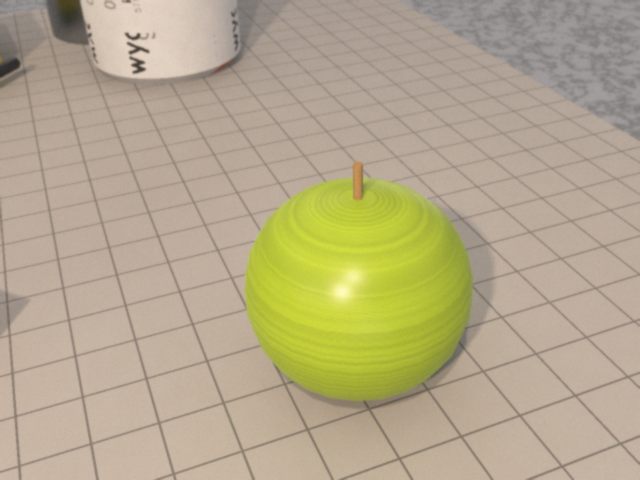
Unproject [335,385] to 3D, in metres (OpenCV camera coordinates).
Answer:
(0.004, 0.038, 0.190)

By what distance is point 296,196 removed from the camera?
0.667 feet

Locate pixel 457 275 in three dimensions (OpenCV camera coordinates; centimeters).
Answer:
(3.6, 0.9, 18.9)

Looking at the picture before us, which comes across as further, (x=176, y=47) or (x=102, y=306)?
(x=176, y=47)

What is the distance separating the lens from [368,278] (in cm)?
17.8

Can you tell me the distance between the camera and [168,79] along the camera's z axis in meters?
0.41

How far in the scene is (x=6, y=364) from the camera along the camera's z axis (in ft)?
0.75

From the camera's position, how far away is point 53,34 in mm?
489

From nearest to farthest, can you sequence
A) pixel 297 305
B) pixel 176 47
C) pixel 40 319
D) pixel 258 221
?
pixel 297 305, pixel 40 319, pixel 258 221, pixel 176 47

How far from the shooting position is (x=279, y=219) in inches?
7.71

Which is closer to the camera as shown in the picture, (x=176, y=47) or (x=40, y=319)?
(x=40, y=319)

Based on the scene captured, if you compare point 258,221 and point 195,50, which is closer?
point 258,221

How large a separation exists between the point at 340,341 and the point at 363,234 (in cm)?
2.7

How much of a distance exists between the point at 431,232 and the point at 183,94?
250mm

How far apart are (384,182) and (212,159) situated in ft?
0.50

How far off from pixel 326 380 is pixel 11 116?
275 mm

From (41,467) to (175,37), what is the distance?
262 millimetres

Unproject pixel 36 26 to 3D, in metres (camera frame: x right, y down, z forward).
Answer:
(-0.197, -0.148, 0.507)

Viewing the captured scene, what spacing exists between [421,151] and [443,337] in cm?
16.6

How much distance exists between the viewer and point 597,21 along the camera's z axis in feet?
9.34

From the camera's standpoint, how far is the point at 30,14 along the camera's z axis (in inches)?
20.85

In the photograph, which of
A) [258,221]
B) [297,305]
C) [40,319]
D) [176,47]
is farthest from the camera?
[176,47]

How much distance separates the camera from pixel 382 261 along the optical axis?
0.18 meters
